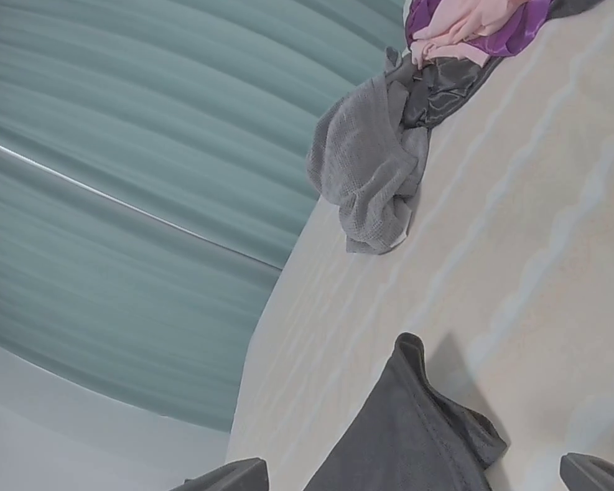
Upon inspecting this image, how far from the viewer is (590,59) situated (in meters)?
0.155

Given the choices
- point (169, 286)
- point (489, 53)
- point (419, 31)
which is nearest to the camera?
point (489, 53)

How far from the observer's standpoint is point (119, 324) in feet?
6.660

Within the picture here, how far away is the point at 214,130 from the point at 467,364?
1.604 m

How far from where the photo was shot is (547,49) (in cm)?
21.2

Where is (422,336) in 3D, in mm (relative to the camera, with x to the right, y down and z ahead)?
(81, 65, 213)

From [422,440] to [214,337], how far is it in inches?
81.94

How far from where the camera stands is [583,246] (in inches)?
4.51

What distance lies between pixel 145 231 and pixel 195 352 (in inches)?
33.65

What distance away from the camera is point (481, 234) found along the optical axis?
0.650 ft

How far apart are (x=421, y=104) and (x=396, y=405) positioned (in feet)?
1.191

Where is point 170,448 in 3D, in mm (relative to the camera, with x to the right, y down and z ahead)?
(-1125, 1452, 2162)

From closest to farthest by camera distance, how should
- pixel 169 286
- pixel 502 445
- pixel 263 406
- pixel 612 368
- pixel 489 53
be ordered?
pixel 612 368 → pixel 502 445 → pixel 489 53 → pixel 263 406 → pixel 169 286

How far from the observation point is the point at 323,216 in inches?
37.78

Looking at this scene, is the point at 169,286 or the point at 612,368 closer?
the point at 612,368

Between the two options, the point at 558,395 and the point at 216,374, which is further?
the point at 216,374

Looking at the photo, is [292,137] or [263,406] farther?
[292,137]

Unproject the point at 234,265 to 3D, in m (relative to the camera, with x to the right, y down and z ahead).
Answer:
(-0.403, 0.103, 1.831)

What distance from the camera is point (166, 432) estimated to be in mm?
2264

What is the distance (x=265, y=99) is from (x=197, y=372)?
1768 millimetres

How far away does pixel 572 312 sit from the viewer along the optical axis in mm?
107

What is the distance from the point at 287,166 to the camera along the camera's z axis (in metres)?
1.606

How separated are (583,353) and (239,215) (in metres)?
1.696
